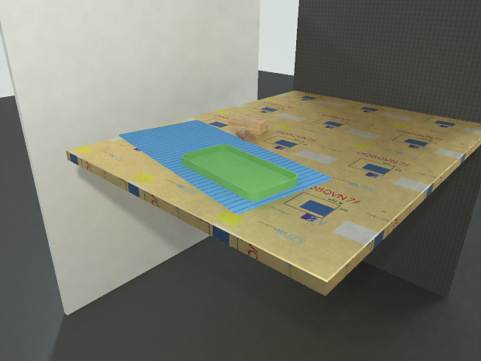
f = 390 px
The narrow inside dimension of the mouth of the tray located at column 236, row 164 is 5.5 inches.
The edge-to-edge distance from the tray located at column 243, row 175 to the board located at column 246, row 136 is 3.8 inches.
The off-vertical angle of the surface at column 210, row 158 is 90°.
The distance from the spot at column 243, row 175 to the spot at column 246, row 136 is 10.5 inches.
